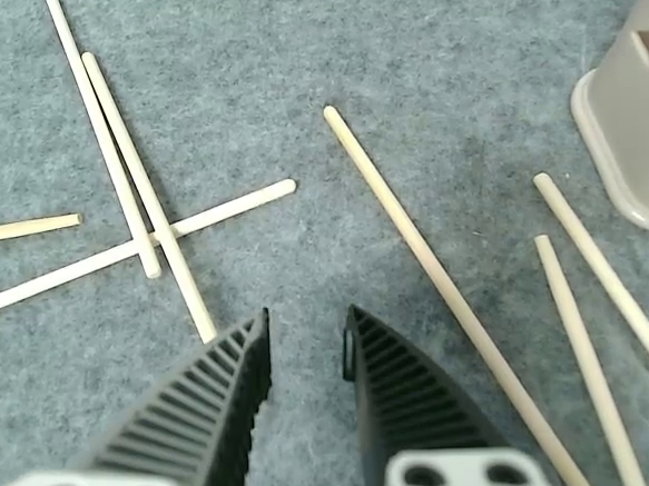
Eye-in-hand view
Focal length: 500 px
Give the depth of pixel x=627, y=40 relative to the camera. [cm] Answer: Estimated at 16.3 cm.
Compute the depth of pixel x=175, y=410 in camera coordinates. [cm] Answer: Approximately 9.1 cm.
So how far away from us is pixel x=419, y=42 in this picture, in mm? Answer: 214 mm.
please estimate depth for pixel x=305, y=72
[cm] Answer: 21.4 cm or so.
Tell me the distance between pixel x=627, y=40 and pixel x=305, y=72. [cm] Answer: Approximately 11.8 cm.
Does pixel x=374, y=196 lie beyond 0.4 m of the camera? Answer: No
